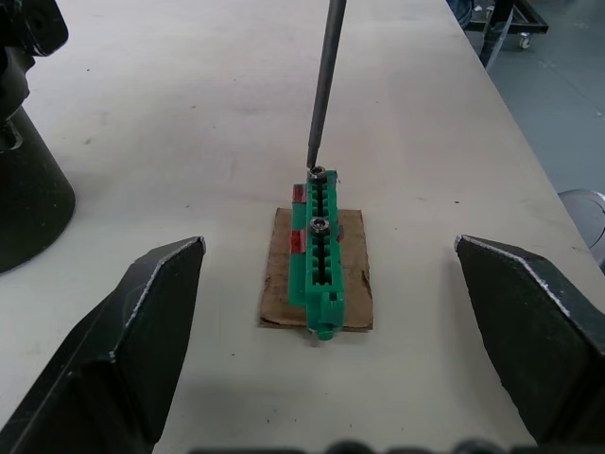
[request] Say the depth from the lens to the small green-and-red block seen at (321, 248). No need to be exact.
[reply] 9cm
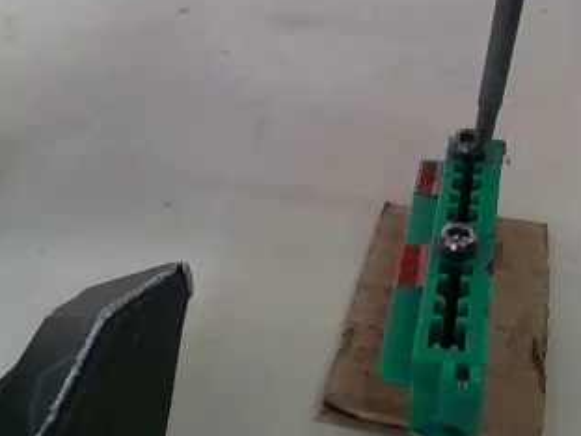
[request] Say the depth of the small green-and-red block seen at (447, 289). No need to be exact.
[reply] 9cm
